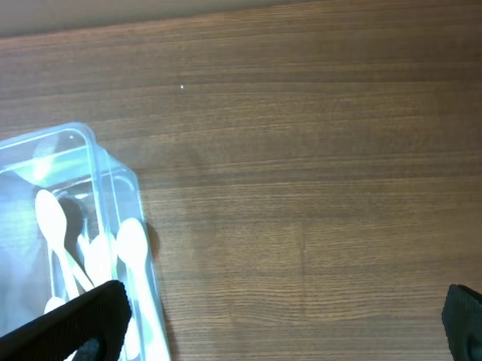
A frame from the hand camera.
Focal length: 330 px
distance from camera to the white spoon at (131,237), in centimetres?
34 cm
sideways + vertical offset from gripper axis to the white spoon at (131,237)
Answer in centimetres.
left 16 cm, then down 13 cm
